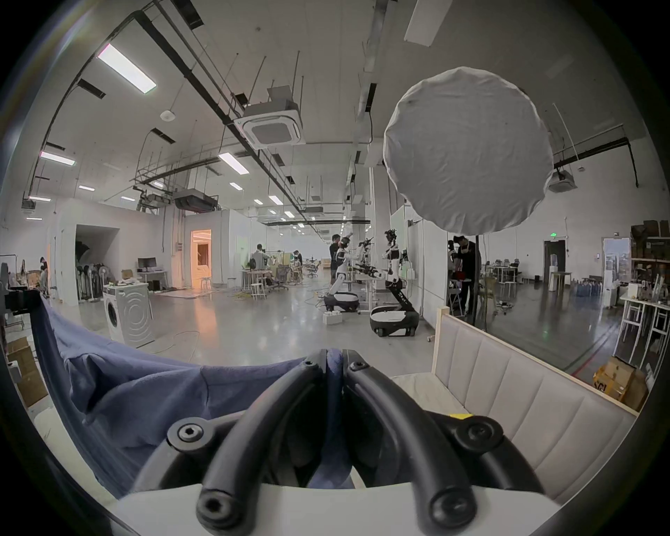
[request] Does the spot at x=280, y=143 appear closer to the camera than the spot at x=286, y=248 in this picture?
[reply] yes
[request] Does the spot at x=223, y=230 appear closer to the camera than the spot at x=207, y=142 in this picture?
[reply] no
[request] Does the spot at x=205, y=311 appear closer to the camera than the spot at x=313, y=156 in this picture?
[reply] yes
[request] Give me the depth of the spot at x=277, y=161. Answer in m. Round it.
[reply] 6.8
